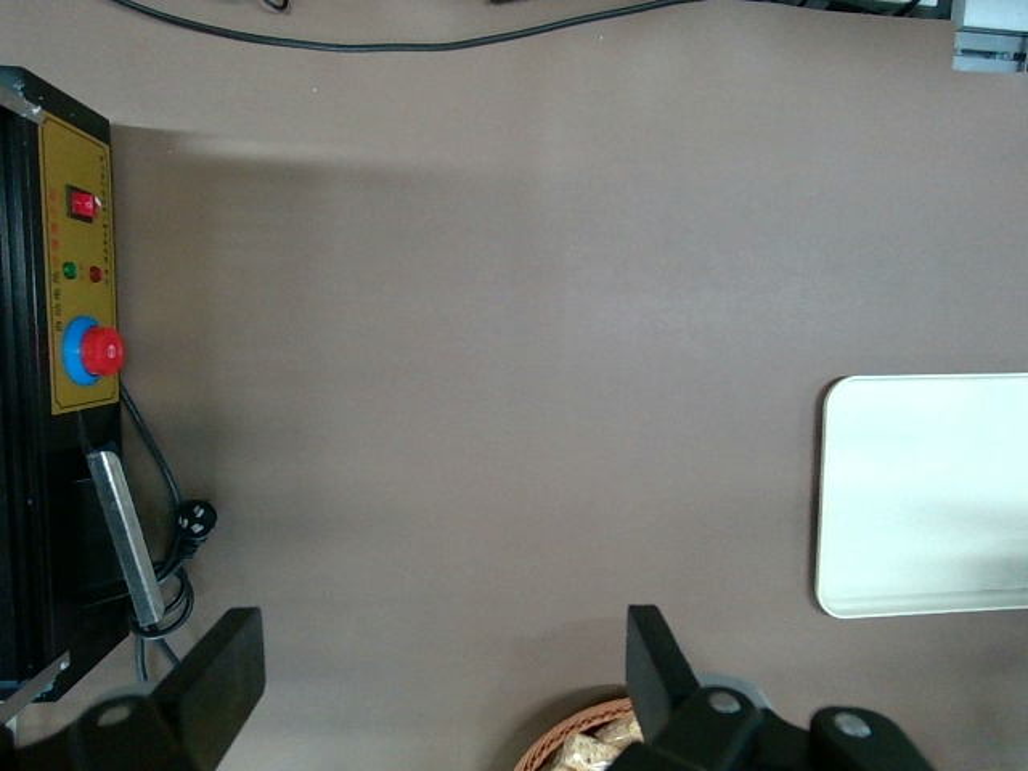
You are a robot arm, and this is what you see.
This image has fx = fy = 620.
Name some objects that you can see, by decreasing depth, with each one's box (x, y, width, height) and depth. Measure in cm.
1. white rectangular tray: [816, 374, 212, 244], 65.8 cm
2. brown wicker basket: [514, 699, 119, 72], 61.0 cm
3. wrapped snack: [596, 713, 46, 37], 60.7 cm
4. black control box: [0, 67, 130, 633], 46.1 cm

